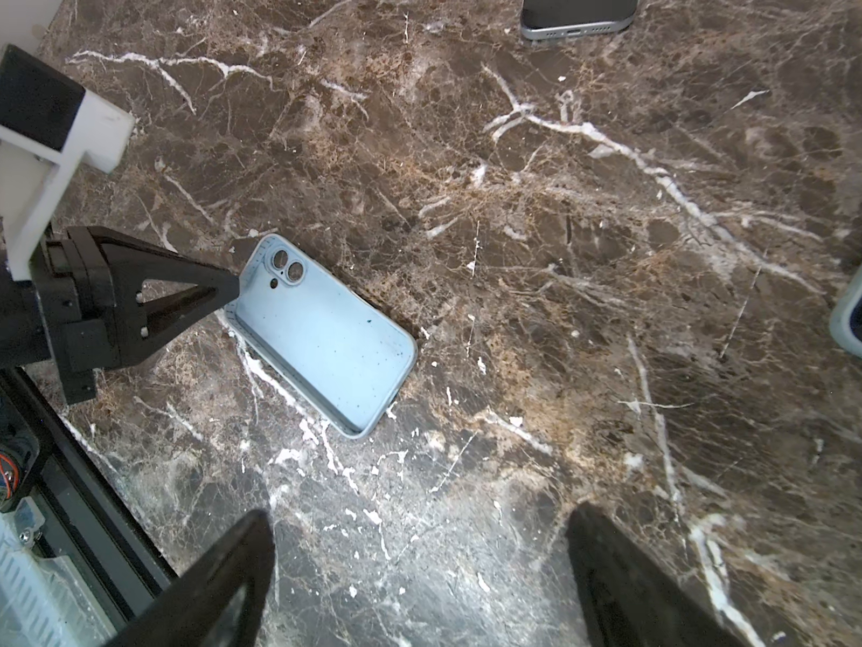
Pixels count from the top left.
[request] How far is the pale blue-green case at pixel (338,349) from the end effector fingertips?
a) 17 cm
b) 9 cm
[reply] a
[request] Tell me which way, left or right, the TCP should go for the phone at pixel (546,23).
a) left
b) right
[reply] b
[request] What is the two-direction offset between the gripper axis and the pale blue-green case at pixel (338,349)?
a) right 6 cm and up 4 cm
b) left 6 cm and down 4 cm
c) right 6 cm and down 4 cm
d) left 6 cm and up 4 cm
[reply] b
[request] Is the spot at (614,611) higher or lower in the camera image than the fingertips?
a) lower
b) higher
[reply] a
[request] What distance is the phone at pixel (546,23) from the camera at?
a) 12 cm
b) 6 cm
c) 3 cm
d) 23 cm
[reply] d
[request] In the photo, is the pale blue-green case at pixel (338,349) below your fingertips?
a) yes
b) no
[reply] b
